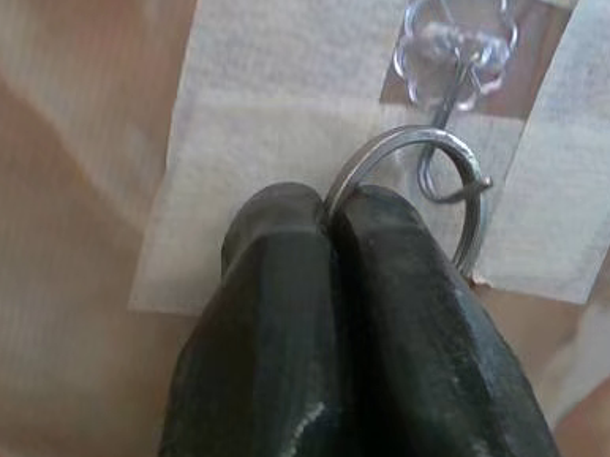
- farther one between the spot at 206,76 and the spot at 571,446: The spot at 571,446.
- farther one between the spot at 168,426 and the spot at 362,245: The spot at 362,245.
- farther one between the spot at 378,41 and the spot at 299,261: The spot at 378,41.
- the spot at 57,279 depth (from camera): 0.10 meters.
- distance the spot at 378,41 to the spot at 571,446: 0.14 meters.
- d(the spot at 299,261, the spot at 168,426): 0.02 meters.
